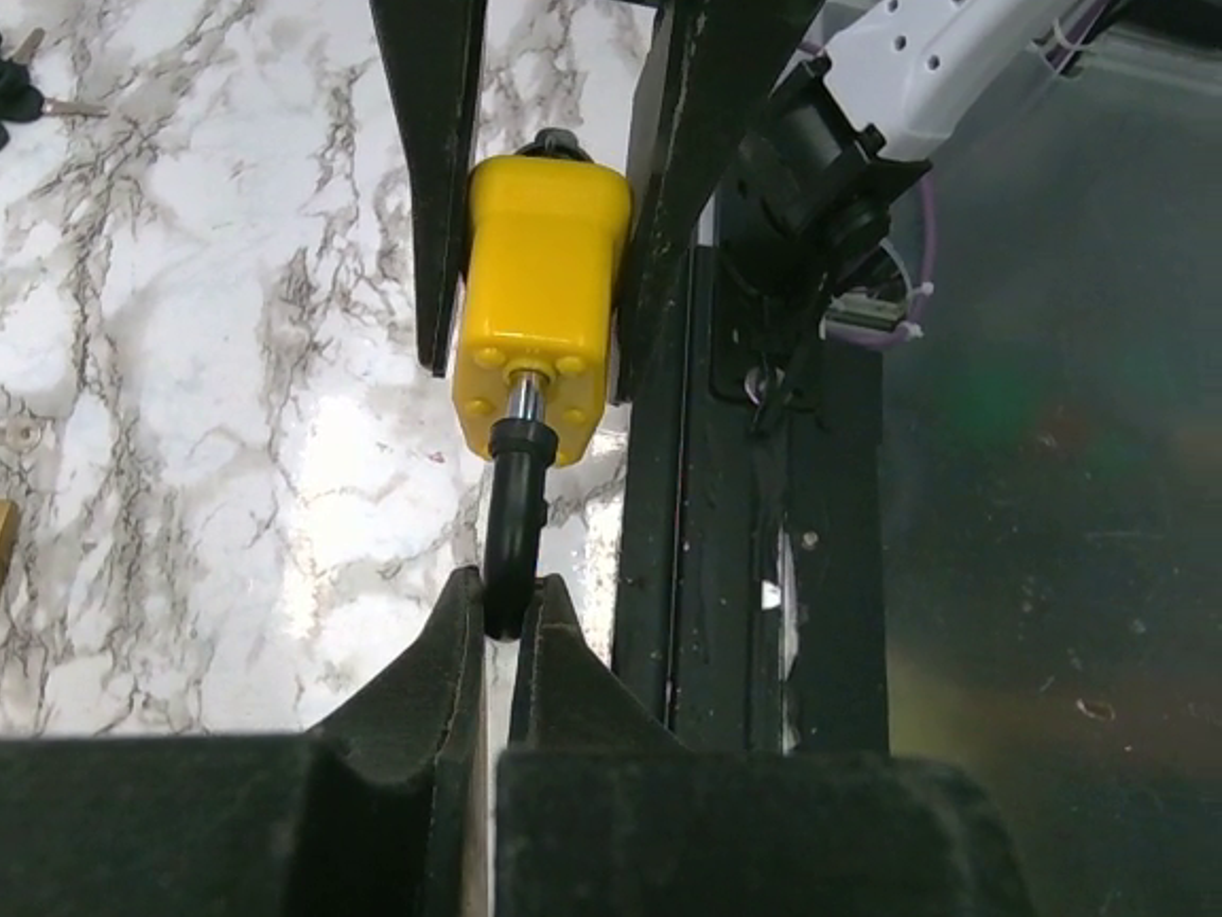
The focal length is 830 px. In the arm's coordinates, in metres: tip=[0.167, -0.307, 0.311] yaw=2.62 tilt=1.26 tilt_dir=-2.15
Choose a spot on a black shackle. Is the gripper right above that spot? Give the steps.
Black shackle: at (508, 523)
Spot straight below the gripper: (513, 592)
Gap right in the picture ≈ -0.004 m
Gap up in the picture ≈ 0.003 m
Picture right, in the arm's axes = (cos(yaw), sin(yaw)) = (cos(2.62), sin(2.62)) = (-0.867, 0.498)
Picture up, in the arm's axes = (-sin(yaw), cos(yaw)) = (-0.498, -0.867)
Move = gap right · picture right + gap up · picture up = -0.004 · (-0.867, 0.498) + 0.003 · (-0.498, -0.867) = (0.002, -0.005) m
New position = tip + move = (0.167, -0.307) + (0.002, -0.005) = (0.169, -0.312) m
Distance to move = √(0.002² + (-0.005)²) = 0.005 m
Lined up (within 0.02 m)? 0.005 < 0.02, so yes
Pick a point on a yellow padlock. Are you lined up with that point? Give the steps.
Yellow padlock: at (542, 287)
Spot straight below the gripper: (513, 592)
Gap right in the picture ≈ -0.001 m
Gap up in the picture ≈ 0.038 m
Picture right, in the arm's axes = (cos(yaw), sin(yaw)) = (cos(2.62), sin(2.62)) = (-0.867, 0.498)
Picture up, in the arm's axes = (-sin(yaw), cos(yaw)) = (-0.498, -0.867)
Move = gap right · picture right + gap up · picture up = -0.001 · (-0.867, 0.498) + 0.038 · (-0.498, -0.867) = (-0.018, -0.033) m
New position = tip + move = (0.167, -0.307) + (-0.018, -0.033) = (0.149, -0.340) m
Distance to move = √((-0.018)² + (-0.033)²) = 0.038 m
Lined up (within 0.02 m)? 0.038 ≥ 0.02, so no
